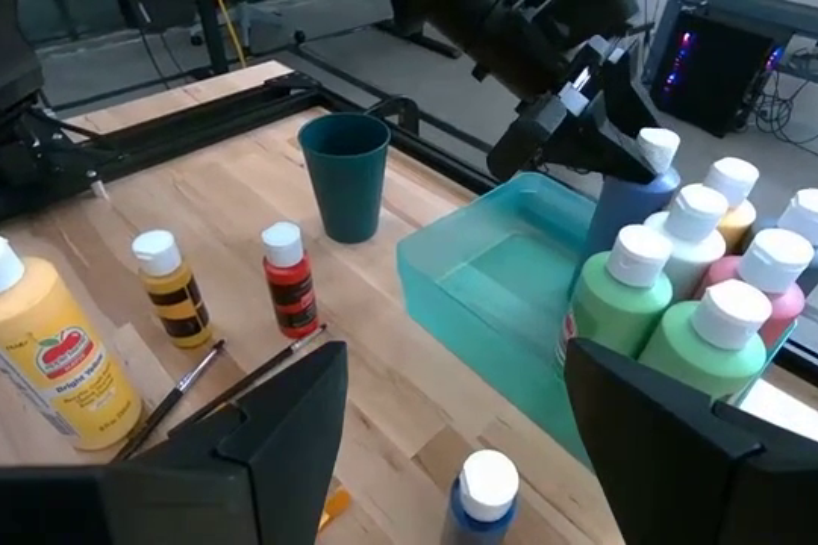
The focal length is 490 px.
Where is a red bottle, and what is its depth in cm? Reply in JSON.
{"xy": [285, 256], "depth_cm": 34.8}
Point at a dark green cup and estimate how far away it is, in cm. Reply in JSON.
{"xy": [343, 138], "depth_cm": 47.7}
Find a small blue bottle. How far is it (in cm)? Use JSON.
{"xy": [480, 515], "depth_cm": 22.8}
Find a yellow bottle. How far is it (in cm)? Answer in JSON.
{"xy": [9, 303], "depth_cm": 24.4}
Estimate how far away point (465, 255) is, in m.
0.472
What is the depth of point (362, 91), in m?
2.734
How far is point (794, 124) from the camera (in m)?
2.573
